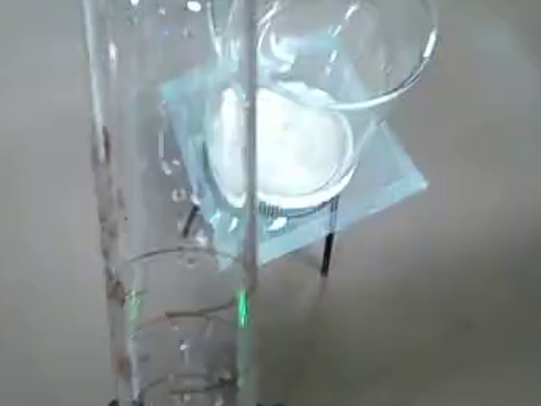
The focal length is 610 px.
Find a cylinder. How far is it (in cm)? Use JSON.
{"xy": [170, 21], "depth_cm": 11.0}
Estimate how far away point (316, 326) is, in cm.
46.5
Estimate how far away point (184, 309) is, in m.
0.12
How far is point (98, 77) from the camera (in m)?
0.11
